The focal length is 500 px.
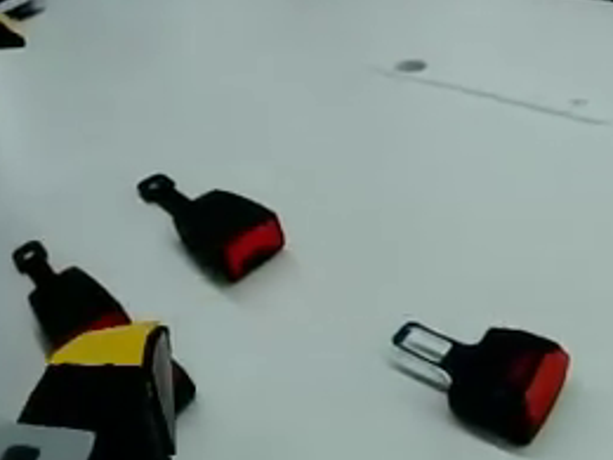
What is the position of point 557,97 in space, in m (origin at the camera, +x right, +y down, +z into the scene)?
(0.279, -0.144, 0.492)

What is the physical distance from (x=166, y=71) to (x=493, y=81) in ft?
1.49

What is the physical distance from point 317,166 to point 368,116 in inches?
4.16

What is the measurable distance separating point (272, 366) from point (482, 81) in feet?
1.44

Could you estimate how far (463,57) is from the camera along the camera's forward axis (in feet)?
2.03

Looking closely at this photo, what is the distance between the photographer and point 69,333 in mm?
256

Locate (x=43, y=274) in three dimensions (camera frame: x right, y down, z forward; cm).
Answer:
(-20.0, 4.3, 34.0)

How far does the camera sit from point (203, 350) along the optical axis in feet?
0.94

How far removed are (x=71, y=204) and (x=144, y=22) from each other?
2.232 feet

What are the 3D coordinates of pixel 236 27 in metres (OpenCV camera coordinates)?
(-0.136, -0.349, 0.833)

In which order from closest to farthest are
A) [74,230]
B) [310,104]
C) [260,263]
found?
[260,263], [74,230], [310,104]

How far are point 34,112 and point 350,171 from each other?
47.2cm

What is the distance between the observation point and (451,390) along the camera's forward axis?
0.736 feet

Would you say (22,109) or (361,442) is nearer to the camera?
(361,442)

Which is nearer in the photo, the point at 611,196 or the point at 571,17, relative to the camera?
the point at 611,196

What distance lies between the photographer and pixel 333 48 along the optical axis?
691mm

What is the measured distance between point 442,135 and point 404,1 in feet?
1.91

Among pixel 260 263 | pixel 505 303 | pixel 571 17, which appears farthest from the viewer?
pixel 571 17

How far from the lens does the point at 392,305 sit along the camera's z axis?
0.30m

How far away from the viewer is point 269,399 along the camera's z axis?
254 mm

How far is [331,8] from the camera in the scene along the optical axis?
90.0cm

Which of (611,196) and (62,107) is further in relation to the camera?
(62,107)

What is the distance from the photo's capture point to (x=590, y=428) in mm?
205
